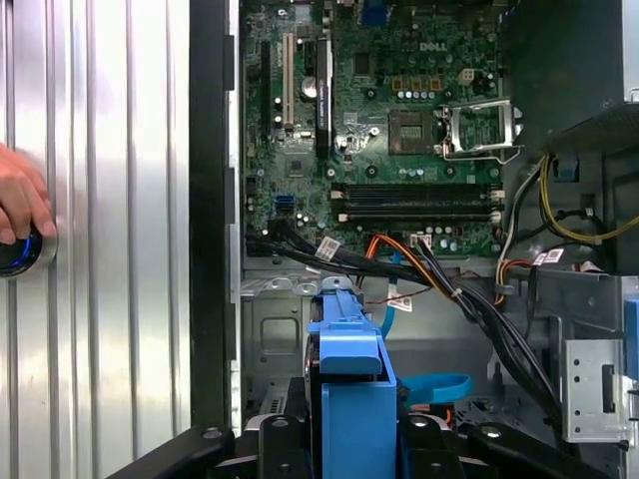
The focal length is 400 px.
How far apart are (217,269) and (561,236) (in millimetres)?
302

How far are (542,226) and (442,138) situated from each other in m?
0.131

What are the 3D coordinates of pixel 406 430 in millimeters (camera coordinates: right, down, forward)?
(25, 52, 110)

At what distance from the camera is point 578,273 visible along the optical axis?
10.33 inches

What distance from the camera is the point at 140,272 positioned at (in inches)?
15.43

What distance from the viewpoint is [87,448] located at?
1.277 ft

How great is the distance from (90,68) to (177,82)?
0.089m

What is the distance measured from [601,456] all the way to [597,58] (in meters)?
0.260

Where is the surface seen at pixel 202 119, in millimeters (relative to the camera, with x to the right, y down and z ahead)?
(-63, -69, 218)

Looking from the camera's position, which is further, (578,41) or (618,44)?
(578,41)

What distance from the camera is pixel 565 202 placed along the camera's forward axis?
1.280ft

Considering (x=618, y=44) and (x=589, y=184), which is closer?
(x=618, y=44)

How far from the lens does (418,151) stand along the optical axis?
0.377m

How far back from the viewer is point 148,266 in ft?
1.286

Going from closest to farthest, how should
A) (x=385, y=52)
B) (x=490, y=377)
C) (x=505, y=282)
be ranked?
(x=490, y=377) → (x=505, y=282) → (x=385, y=52)

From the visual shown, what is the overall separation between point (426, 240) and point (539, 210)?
0.111 meters

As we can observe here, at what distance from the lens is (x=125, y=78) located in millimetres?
393

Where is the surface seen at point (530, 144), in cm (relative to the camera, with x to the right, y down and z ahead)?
(18.5, -8.7, 34.1)

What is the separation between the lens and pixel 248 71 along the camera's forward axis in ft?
1.236

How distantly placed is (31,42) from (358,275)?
399 millimetres

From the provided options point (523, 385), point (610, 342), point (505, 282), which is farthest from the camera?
point (505, 282)

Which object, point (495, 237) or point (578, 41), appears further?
point (495, 237)

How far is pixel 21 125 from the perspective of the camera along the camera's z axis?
1.284ft
